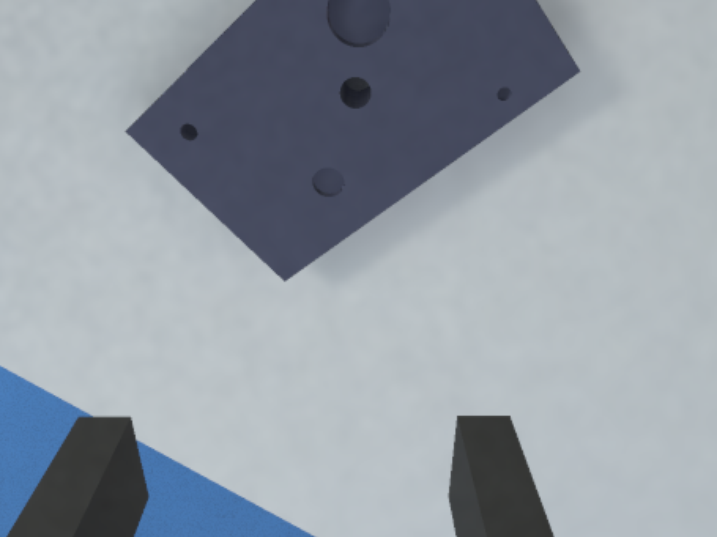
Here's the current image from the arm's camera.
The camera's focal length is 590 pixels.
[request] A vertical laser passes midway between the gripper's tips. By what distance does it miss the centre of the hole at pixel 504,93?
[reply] 7 cm.
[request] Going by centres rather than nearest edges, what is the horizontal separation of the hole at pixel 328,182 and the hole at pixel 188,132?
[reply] 7 cm.
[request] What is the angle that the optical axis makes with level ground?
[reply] 57 deg.
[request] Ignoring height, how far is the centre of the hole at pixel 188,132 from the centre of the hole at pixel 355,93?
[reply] 8 cm.
